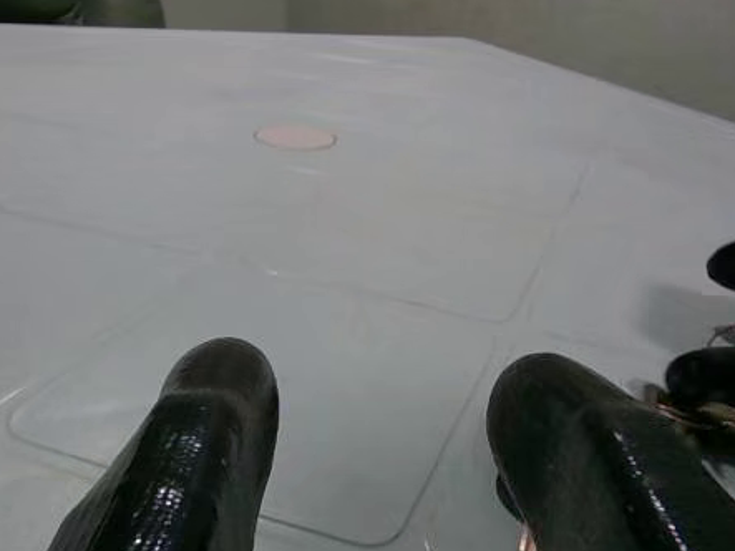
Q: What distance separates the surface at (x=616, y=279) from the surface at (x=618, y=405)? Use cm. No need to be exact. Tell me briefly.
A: About 21 cm apart.
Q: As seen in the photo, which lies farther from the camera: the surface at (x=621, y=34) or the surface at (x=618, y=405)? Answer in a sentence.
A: The surface at (x=621, y=34) sits farther back.
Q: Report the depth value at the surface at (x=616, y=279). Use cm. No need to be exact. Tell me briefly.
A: Roughly 27 cm from the viewpoint.
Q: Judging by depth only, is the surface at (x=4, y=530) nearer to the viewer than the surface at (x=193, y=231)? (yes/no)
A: yes
